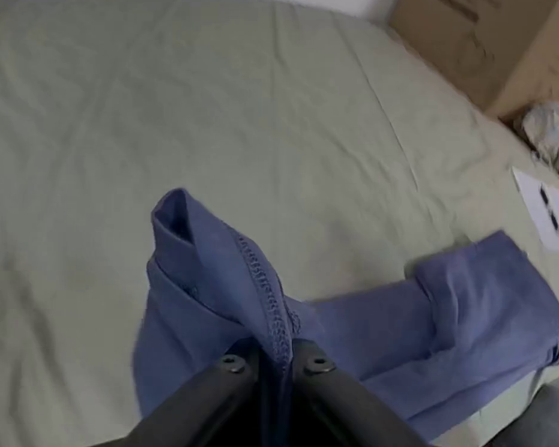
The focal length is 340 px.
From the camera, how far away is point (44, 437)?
7.45 inches

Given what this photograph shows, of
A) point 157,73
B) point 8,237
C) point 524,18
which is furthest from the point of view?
point 524,18

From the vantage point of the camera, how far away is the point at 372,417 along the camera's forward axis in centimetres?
6.8

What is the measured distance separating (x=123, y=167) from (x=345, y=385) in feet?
1.214

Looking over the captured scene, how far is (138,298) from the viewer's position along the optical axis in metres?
0.288

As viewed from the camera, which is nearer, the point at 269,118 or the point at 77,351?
the point at 77,351

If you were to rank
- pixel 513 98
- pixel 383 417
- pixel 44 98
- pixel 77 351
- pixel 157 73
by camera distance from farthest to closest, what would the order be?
pixel 513 98, pixel 157 73, pixel 44 98, pixel 77 351, pixel 383 417

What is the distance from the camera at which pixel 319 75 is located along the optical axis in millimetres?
640

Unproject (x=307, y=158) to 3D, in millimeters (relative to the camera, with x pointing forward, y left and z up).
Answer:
(464, -38, 90)

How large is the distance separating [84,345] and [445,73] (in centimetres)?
109.6

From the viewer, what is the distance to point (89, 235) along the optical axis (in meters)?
0.310

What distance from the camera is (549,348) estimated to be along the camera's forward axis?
314 mm

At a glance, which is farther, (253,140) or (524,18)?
(524,18)

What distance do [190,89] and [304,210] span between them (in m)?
0.280

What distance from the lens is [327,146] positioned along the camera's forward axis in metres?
0.492

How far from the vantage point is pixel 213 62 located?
0.574m

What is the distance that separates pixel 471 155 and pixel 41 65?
32.69 inches

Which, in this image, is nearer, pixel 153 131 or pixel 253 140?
pixel 153 131

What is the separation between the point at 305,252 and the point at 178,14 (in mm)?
686

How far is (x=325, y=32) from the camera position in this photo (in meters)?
0.830

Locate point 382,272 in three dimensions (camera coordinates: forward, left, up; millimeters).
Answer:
(376, -117, -57)

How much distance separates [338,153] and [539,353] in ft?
1.256

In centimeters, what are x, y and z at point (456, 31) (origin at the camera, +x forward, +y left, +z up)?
(82.9, -53.7, 56.9)
